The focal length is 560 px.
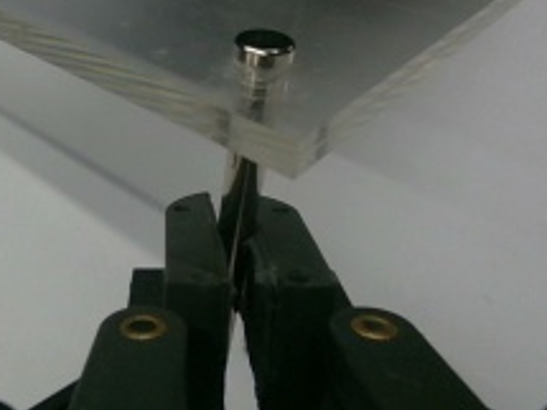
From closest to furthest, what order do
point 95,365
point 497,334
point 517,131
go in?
point 95,365, point 497,334, point 517,131

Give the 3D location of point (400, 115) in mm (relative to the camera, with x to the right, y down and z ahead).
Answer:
(45, -33, 213)

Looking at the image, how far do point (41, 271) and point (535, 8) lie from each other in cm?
22.4

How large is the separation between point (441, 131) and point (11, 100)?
0.172 meters

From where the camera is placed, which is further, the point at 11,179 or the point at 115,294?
the point at 11,179

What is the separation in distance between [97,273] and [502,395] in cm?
11.6

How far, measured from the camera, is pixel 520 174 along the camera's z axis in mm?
195

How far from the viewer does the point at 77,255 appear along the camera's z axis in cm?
17.3

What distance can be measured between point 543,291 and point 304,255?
0.367ft

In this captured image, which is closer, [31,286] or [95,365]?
[95,365]

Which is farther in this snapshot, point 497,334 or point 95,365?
point 497,334

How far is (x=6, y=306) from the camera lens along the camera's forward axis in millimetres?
161

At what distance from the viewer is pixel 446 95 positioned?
219 millimetres

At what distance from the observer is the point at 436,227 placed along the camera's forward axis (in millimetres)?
181

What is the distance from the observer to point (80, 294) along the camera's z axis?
165mm

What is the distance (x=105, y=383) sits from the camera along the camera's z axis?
5.8 cm

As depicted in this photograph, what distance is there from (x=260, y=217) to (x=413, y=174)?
0.375 feet

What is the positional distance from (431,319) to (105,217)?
106 mm

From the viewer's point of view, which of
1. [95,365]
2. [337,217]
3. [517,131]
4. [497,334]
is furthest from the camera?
[517,131]

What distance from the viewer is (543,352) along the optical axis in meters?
0.157

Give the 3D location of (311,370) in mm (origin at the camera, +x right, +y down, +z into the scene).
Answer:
(5, 22, 76)

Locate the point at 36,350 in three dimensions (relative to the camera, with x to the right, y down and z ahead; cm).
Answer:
(-6.9, 4.3, 15.3)

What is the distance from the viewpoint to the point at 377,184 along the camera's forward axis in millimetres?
192
